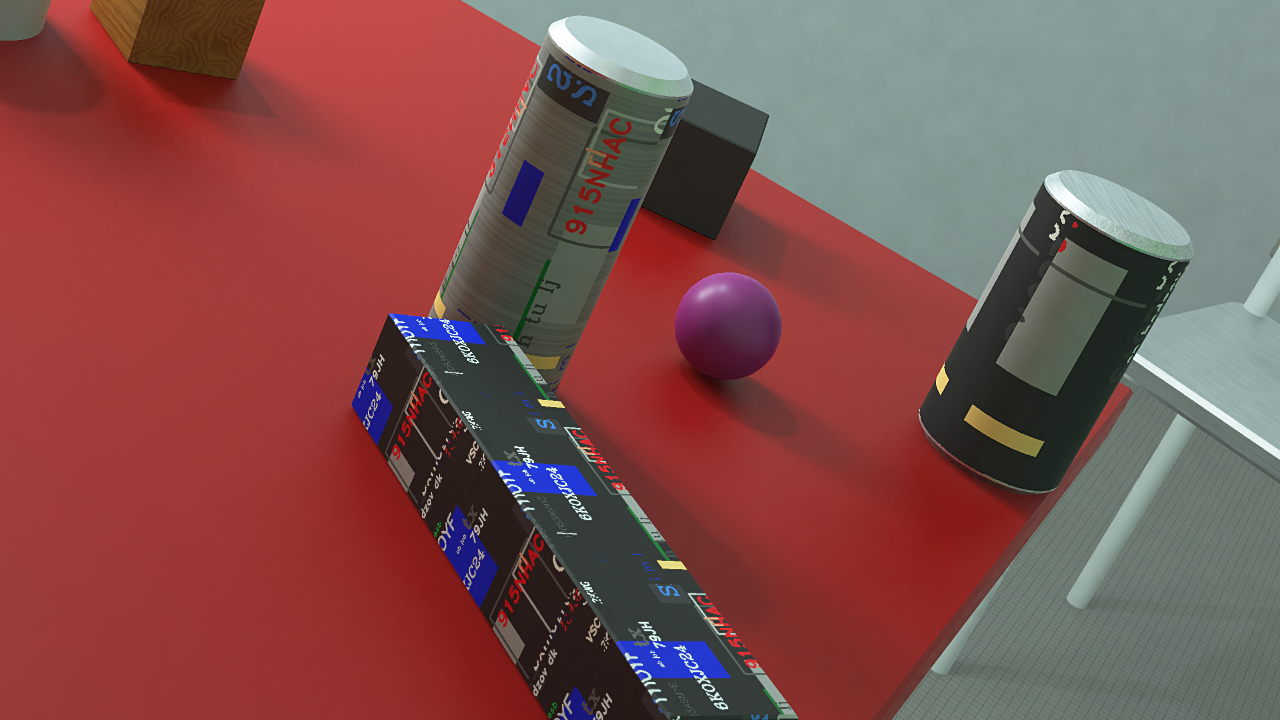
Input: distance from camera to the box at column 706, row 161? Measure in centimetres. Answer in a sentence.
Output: Judging by eye, the box at column 706, row 161 is 95.7 centimeters from the camera.
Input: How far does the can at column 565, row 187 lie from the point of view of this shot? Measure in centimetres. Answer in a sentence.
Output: The range from the camera to the can at column 565, row 187 is 69.8 centimeters.
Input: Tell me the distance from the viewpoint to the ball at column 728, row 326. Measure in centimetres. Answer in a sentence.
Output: The distance between the lens and the ball at column 728, row 326 is 81.2 centimeters.
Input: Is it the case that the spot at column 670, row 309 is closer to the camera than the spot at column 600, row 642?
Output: No.
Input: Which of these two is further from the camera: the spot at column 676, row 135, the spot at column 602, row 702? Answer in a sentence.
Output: Ranking the spot at column 676, row 135 and the spot at column 602, row 702 by depth, the farther comes out as the spot at column 676, row 135.
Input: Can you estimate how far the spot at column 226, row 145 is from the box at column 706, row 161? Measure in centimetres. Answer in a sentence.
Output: A string stretched from the box at column 706, row 161 to the spot at column 226, row 145 would measure 22.9 centimeters.
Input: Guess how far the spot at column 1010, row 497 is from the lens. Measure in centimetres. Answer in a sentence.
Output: Relative to the camera, the spot at column 1010, row 497 sits at a depth of 85.7 centimeters.
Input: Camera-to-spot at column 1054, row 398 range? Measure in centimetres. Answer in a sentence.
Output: The range from the camera to the spot at column 1054, row 398 is 83.6 centimeters.
